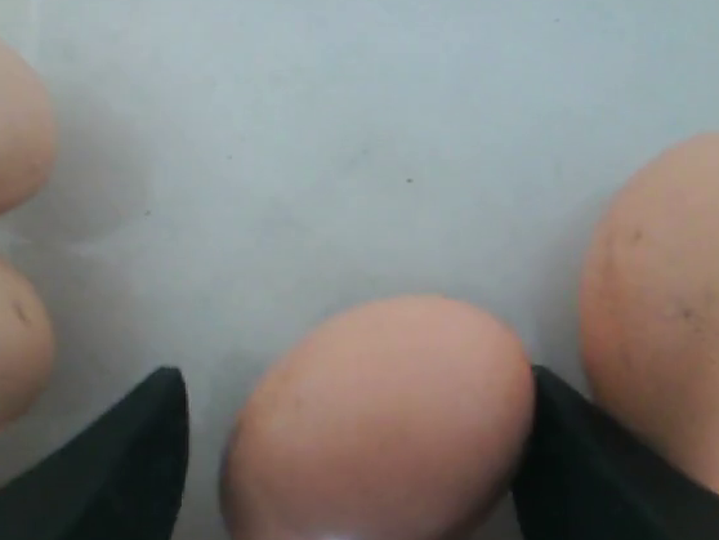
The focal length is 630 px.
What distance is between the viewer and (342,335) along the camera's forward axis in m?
0.11

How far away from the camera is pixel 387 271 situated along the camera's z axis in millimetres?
143

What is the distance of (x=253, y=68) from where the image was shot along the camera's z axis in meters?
0.15

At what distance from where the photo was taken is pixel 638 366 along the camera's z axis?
3.80 inches

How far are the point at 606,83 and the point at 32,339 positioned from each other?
0.429ft

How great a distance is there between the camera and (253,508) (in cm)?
10.0

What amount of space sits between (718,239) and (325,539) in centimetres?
7.2

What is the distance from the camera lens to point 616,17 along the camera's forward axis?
143 mm

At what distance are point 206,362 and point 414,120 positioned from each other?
73 millimetres

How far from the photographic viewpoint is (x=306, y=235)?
0.15 metres

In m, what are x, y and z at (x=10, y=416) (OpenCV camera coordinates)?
(-0.065, 0.027, 0.120)

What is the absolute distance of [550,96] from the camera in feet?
0.47

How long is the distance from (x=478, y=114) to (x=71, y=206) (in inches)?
3.90

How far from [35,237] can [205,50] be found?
6.1 centimetres

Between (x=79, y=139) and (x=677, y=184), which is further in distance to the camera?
(x=79, y=139)

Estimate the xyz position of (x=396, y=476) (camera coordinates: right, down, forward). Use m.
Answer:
(0.005, 0.030, 0.094)

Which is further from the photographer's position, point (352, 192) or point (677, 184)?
point (352, 192)

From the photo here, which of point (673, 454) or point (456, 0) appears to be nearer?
point (673, 454)

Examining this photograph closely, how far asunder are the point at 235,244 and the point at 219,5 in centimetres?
6.0

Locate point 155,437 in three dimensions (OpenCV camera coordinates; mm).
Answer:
(-31, 25, 98)

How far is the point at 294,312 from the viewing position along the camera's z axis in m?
0.14
